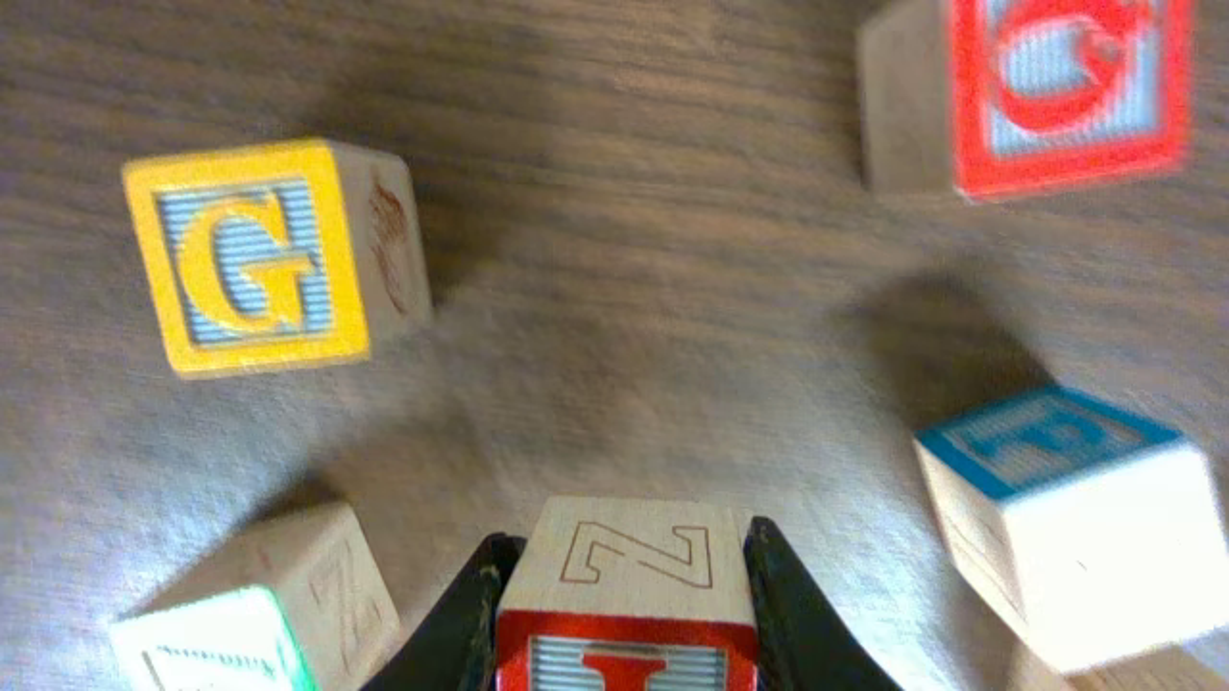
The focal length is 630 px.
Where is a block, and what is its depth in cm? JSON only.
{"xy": [275, 223], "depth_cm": 8.8}
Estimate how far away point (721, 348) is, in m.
0.123
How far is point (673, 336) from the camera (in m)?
0.123
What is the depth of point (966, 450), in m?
0.113
